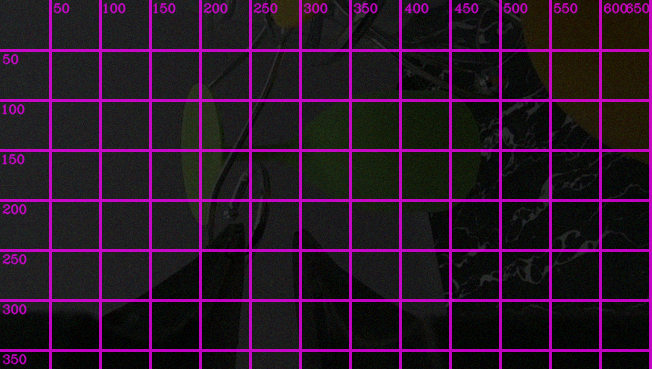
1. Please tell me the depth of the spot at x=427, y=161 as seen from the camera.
Approx. 0.270 meters.
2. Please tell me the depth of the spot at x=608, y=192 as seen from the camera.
Approx. 0.398 meters.
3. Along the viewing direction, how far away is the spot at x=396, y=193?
Approx. 0.273 meters.
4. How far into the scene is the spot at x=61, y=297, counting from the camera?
Approx. 0.405 meters.
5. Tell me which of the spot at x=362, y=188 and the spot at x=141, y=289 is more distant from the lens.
The spot at x=141, y=289.
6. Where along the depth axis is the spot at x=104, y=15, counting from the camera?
Approx. 0.537 meters.
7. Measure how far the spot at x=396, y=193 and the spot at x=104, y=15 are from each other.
Approx. 0.472 meters.
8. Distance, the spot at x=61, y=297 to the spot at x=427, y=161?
Approx. 0.363 meters.
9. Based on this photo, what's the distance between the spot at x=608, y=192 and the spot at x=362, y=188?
Approx. 0.249 meters.
